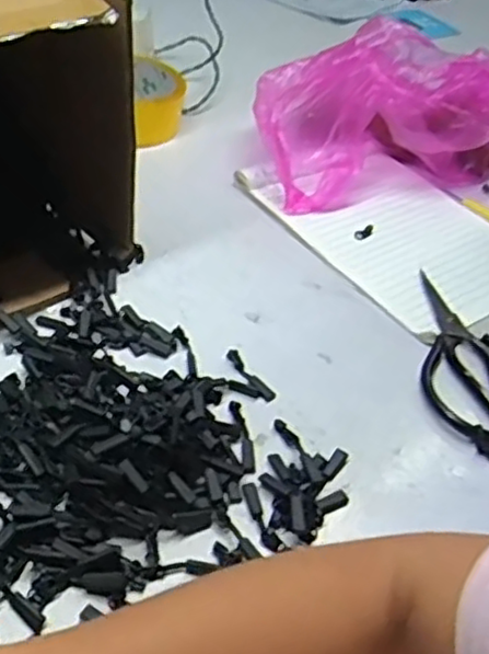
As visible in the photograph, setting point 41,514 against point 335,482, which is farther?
point 335,482

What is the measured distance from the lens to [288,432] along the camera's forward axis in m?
0.53

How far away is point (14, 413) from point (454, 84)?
544 millimetres

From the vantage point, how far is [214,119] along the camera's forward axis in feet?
2.78

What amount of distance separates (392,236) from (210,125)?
268 millimetres

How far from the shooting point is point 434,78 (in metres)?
0.74

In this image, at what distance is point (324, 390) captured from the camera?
0.56m

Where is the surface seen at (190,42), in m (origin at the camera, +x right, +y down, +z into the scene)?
(-0.070, -0.372, 0.921)

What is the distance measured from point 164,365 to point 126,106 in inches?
7.77

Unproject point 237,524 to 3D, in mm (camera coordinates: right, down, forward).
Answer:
(-5, 122, 469)

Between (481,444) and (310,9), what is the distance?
881 mm

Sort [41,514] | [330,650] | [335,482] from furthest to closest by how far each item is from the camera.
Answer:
[335,482] > [41,514] > [330,650]

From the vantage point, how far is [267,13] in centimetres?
118.3

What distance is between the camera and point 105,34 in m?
0.49

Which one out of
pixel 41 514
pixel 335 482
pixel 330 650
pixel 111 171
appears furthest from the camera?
pixel 111 171

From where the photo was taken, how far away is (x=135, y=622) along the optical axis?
0.33 metres

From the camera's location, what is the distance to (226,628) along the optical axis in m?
0.33

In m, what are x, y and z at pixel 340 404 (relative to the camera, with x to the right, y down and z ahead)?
(0.071, 0.057, 0.553)

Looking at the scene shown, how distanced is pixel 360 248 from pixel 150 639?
0.45m

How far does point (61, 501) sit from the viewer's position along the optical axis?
46.1 centimetres

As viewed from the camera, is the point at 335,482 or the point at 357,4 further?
the point at 357,4

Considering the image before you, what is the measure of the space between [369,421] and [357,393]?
1.00 inches

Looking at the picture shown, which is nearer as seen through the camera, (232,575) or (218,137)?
(232,575)
